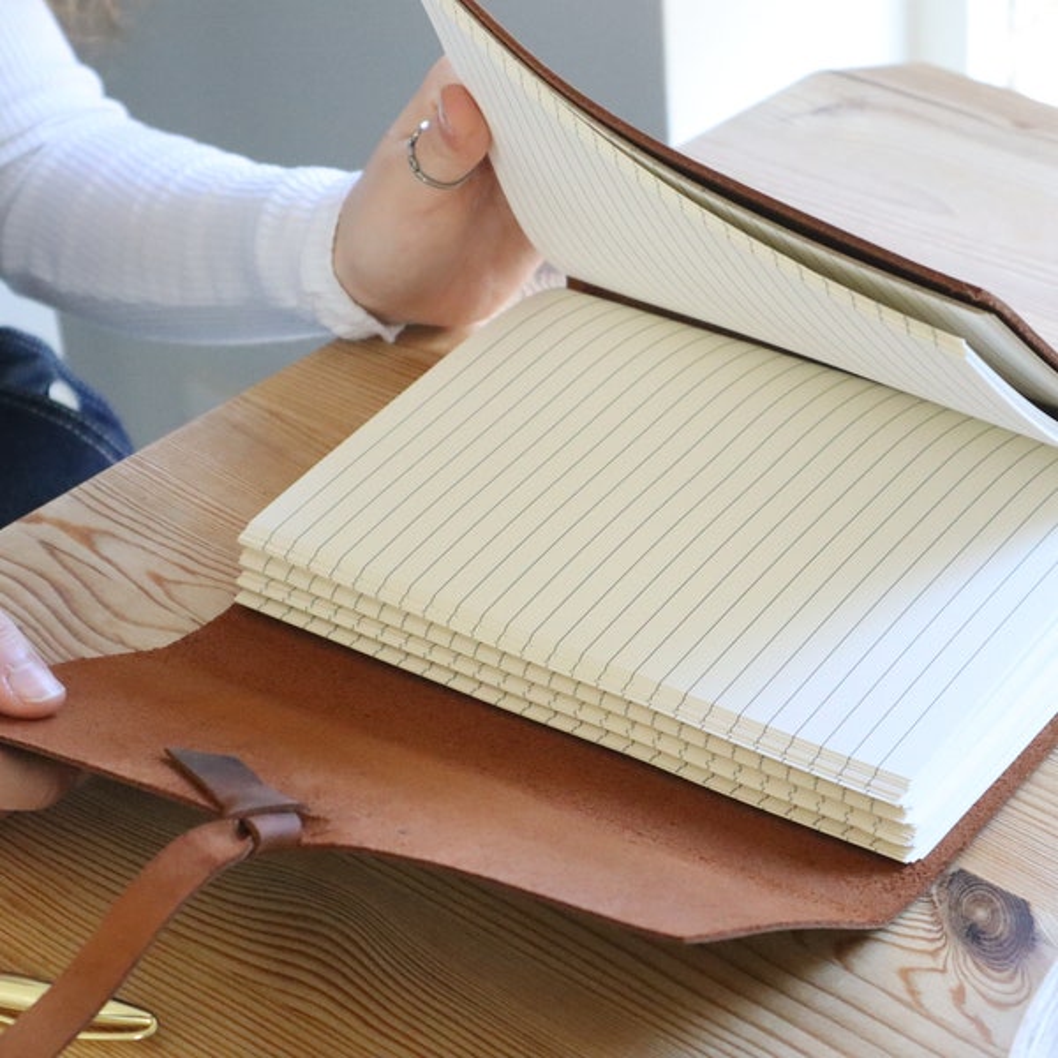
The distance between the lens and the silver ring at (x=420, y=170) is 75.0 centimetres.
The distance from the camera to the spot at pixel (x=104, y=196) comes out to 92.7 centimetres.
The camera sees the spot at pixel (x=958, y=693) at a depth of 57.7 centimetres.
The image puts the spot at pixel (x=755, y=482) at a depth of 63.0 centimetres.
